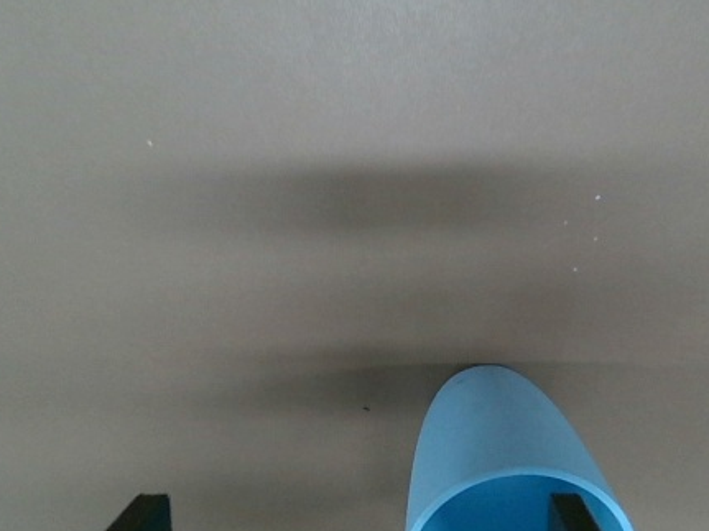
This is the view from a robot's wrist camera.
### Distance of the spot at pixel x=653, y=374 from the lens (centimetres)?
About 28.9 cm.

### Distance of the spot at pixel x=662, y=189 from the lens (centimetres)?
About 26.3 cm.

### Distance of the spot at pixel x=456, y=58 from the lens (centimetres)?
About 25.5 cm.

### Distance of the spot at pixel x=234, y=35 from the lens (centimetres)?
About 26.0 cm.

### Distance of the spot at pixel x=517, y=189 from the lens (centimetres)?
About 26.9 cm.

